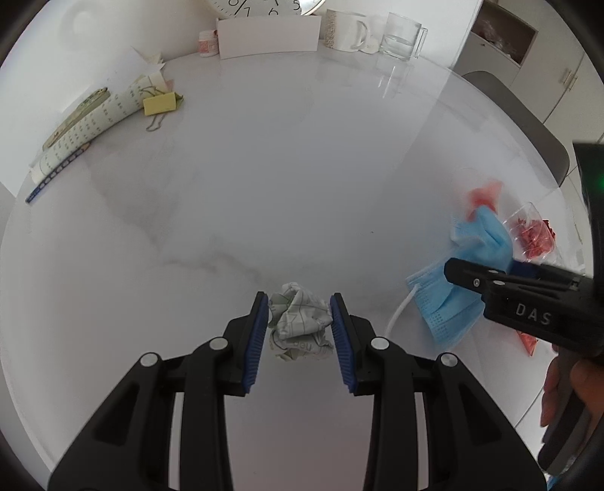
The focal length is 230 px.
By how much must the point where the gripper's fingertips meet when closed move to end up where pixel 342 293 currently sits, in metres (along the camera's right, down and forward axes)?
(0.032, -0.002, 0.030)

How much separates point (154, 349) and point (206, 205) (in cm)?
12.1

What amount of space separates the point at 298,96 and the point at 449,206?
22.4 cm

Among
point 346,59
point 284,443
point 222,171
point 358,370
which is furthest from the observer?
point 346,59

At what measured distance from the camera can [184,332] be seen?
0.140 meters

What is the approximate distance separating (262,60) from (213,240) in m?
0.348

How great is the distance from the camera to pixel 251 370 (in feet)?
0.239

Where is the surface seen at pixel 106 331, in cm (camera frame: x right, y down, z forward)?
(-15.3, 6.8, 13.0)

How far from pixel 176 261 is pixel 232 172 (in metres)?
0.092

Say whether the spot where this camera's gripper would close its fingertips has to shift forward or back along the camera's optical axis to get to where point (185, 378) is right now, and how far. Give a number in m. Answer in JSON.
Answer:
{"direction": "back", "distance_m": 0.068}

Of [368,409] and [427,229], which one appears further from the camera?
[427,229]

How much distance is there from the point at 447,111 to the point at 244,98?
1.118 ft

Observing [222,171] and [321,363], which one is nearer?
[321,363]

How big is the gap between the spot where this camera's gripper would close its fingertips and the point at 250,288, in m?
0.042

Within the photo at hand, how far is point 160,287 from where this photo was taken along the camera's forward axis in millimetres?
150

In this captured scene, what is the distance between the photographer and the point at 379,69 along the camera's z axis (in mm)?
332

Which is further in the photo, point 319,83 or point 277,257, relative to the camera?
point 319,83

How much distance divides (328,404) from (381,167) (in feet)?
0.697

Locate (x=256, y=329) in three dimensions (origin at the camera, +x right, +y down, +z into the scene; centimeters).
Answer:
(-1.6, 3.3, 8.9)

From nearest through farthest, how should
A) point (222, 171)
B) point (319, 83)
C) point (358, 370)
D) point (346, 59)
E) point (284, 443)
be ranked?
1. point (358, 370)
2. point (284, 443)
3. point (222, 171)
4. point (319, 83)
5. point (346, 59)

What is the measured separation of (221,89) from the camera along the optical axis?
0.840ft

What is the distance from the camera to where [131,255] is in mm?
157

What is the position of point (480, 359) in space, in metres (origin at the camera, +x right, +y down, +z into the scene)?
(0.164, 0.102, 0.142)

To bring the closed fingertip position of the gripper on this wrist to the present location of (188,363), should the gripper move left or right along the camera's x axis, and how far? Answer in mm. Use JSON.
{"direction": "left", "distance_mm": 36}

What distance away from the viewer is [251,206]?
182 mm

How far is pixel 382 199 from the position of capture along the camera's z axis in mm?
196

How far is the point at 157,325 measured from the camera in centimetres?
13.9
